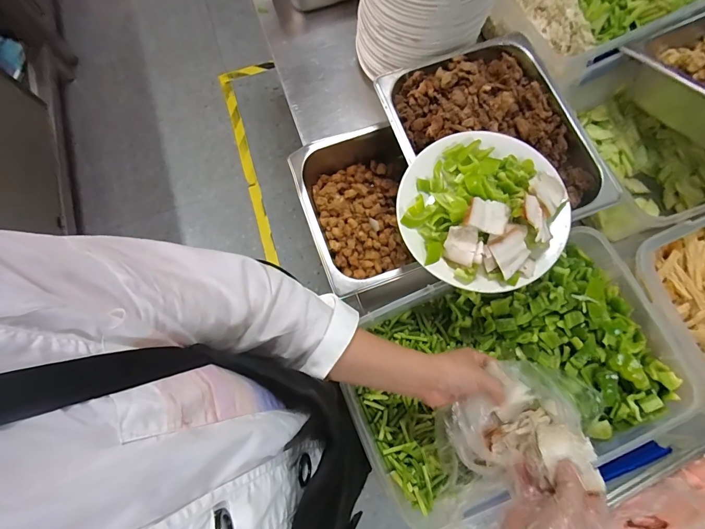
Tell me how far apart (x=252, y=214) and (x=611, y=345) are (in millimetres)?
1368

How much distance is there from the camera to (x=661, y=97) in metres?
0.643

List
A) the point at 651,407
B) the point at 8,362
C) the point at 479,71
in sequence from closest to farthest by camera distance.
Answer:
1. the point at 8,362
2. the point at 651,407
3. the point at 479,71

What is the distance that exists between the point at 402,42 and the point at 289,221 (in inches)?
38.58

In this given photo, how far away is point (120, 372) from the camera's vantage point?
7.95 inches

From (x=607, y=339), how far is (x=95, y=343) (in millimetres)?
584

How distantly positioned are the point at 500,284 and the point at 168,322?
0.374 metres

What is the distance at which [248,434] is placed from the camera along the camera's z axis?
22.5cm

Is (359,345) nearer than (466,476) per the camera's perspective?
Yes

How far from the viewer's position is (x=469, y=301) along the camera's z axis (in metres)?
0.560

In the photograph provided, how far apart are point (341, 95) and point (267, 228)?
2.920 ft

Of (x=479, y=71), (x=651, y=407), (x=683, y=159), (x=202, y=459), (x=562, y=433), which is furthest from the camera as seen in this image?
(x=683, y=159)

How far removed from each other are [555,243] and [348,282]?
0.278 metres

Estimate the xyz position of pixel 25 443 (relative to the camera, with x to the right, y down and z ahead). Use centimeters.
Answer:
(-13.7, 7.5, 15.7)

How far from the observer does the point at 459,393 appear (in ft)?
1.422

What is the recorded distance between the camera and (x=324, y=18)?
84.7cm

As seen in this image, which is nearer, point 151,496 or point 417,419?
point 151,496

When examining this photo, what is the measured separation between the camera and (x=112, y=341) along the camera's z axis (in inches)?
8.38

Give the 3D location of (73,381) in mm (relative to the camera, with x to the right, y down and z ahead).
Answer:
(-134, 56, 180)

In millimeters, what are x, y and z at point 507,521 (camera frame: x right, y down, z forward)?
(162, 268, 390)

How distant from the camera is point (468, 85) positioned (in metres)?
0.540

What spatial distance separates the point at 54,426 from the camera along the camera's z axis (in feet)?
0.547

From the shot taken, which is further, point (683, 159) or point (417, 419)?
point (683, 159)
